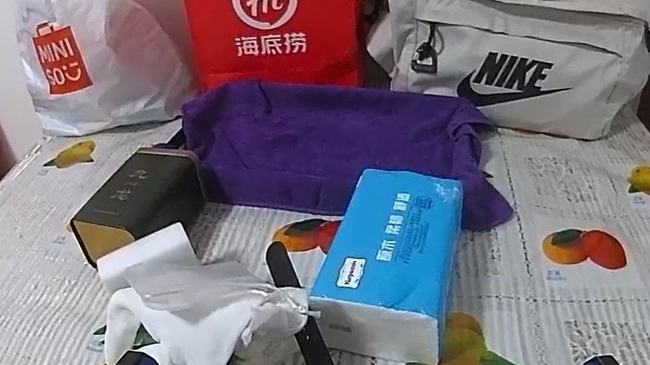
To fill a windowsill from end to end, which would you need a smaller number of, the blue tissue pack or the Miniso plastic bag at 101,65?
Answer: the Miniso plastic bag
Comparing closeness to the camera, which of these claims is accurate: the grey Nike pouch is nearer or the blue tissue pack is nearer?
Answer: the blue tissue pack is nearer
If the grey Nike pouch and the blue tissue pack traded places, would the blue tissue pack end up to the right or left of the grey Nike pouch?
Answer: right
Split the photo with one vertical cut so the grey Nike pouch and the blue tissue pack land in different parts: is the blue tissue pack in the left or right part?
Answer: left
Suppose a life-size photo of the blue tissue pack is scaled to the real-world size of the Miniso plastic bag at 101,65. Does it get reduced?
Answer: no
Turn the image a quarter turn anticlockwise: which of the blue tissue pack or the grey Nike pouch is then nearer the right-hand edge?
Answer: the blue tissue pack
